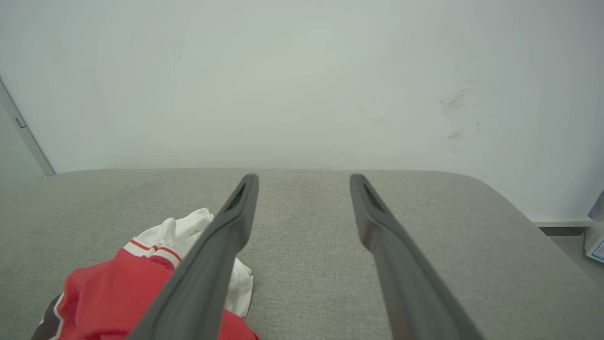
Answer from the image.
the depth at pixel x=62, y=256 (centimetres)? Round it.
I'd say 31 cm.
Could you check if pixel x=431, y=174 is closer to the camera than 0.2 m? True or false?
False.
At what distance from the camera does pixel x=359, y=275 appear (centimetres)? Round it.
Pixel x=359, y=275 sits about 27 cm away.
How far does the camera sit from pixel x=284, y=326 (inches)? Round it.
I'd say 9 in.
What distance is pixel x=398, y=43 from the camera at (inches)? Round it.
21 in, roughly.
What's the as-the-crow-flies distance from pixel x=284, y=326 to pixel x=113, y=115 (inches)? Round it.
About 32 in apart.
